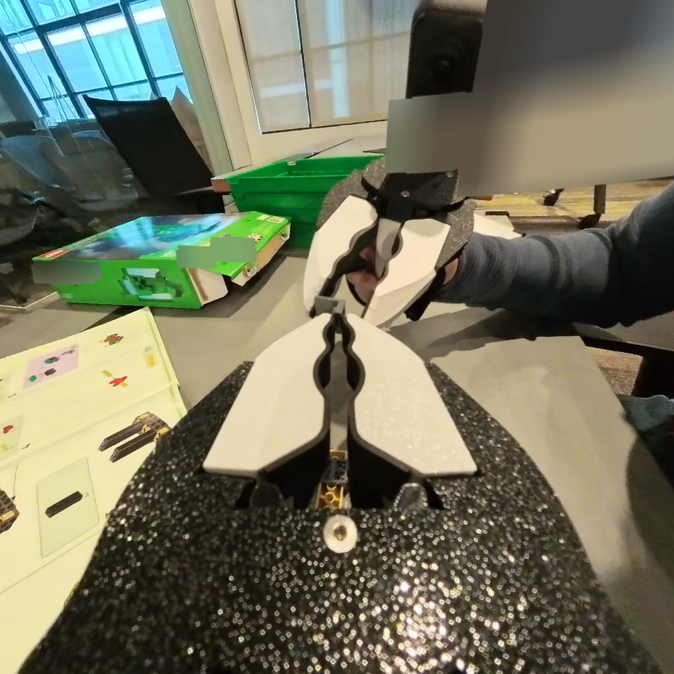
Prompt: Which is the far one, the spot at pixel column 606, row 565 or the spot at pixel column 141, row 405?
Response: spot at pixel column 141, row 405

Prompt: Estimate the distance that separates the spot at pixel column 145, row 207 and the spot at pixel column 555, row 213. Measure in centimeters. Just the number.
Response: 402.9

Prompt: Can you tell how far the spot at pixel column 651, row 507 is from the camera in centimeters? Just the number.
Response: 17.1

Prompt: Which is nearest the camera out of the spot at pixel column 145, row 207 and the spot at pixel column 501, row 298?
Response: spot at pixel column 501, row 298

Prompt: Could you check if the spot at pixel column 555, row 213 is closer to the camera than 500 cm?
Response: Yes

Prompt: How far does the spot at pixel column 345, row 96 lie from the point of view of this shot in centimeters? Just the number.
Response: 336.2

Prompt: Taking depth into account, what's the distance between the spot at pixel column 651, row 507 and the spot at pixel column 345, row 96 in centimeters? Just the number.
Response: 435.5

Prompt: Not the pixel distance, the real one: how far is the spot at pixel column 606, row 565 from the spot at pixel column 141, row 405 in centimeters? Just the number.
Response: 34.2

